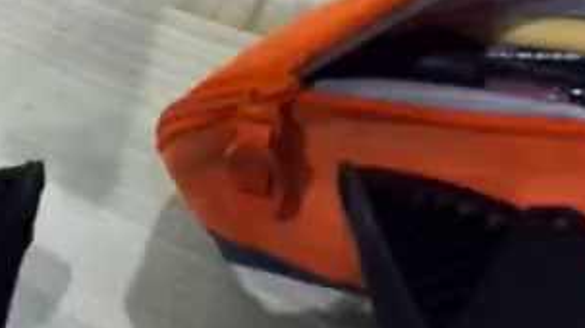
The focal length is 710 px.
the spot at pixel (562,141) camera distance (metres): 0.182
the spot at pixel (51,132) camera distance (metres): 0.309
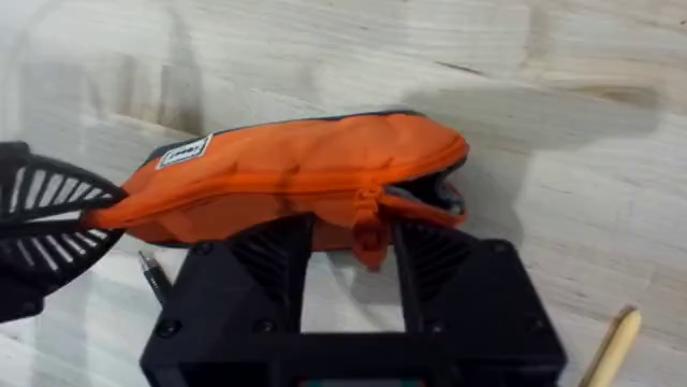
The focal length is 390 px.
the spot at pixel (140,183) camera distance (metres): 0.240
the spot at pixel (491,198) camera distance (metres): 0.263
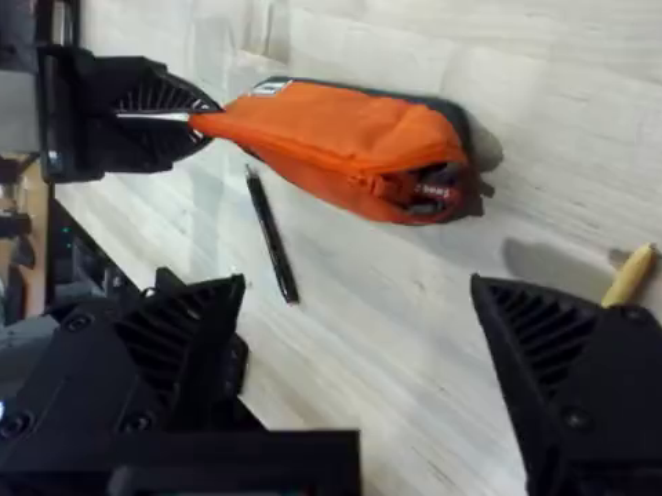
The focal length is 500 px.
the spot at pixel (104,119) camera distance (metres): 0.385
the spot at pixel (123,29) camera distance (metres): 0.682
